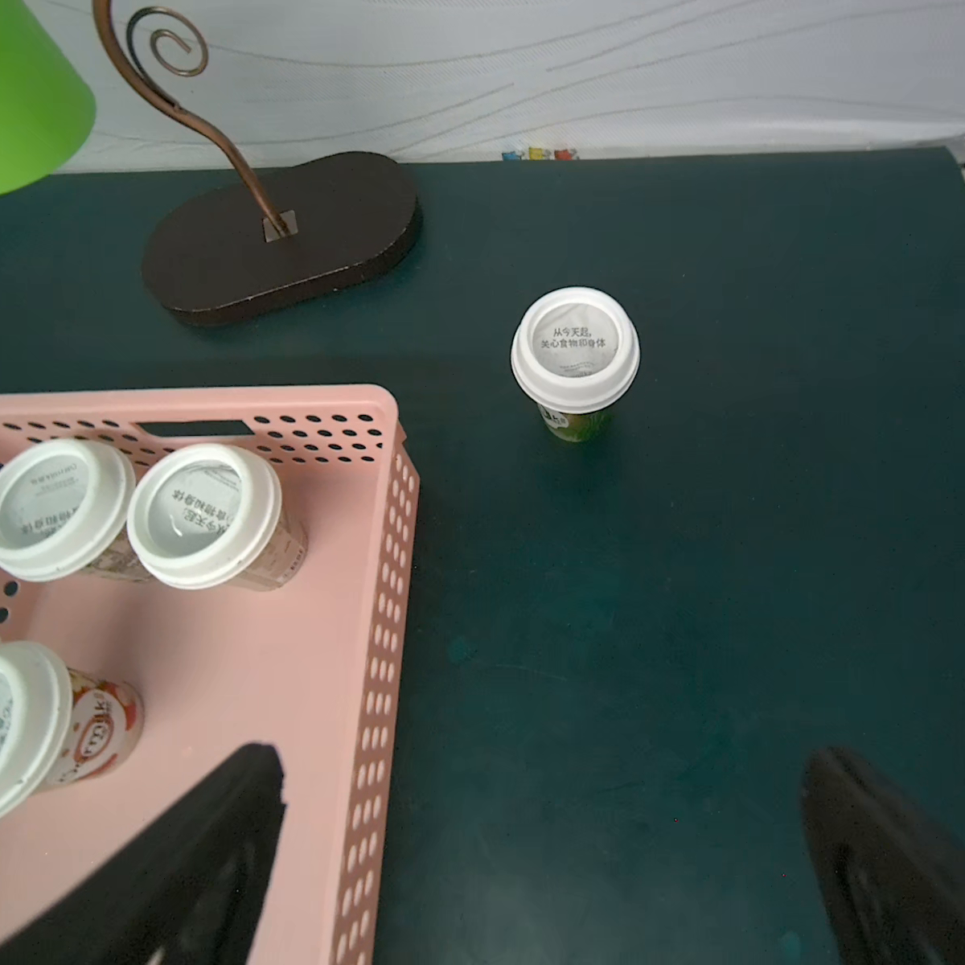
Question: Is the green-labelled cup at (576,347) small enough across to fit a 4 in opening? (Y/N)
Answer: Y.

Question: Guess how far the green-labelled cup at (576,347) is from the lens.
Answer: Roughly 0.307 m.

